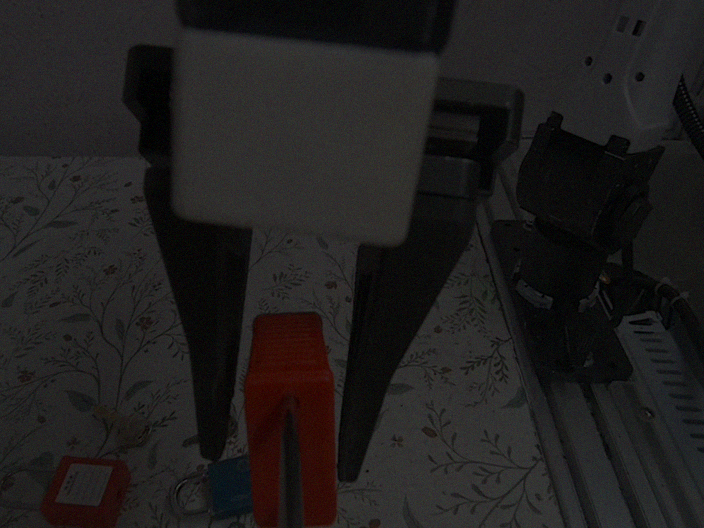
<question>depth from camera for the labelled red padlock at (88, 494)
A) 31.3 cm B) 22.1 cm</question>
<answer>A) 31.3 cm</answer>
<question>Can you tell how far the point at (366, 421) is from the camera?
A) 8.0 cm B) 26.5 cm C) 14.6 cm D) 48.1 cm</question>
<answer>C) 14.6 cm</answer>
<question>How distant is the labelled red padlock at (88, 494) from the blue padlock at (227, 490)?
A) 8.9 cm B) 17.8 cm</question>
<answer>A) 8.9 cm</answer>
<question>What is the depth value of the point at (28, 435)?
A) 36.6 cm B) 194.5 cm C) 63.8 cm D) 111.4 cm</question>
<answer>A) 36.6 cm</answer>
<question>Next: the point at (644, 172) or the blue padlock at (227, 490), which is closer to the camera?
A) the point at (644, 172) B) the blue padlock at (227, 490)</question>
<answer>B) the blue padlock at (227, 490)</answer>
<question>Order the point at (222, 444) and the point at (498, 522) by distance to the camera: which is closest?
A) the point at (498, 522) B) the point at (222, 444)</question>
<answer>B) the point at (222, 444)</answer>
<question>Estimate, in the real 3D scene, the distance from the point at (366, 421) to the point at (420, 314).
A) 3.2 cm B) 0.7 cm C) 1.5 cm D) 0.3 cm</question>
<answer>A) 3.2 cm</answer>
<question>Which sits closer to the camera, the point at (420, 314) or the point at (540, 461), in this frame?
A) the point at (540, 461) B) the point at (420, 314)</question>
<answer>B) the point at (420, 314)</answer>
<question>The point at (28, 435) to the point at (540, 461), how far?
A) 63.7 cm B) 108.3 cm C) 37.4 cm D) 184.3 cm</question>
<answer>C) 37.4 cm</answer>
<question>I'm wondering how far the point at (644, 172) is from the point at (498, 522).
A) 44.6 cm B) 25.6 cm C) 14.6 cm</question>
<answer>B) 25.6 cm</answer>
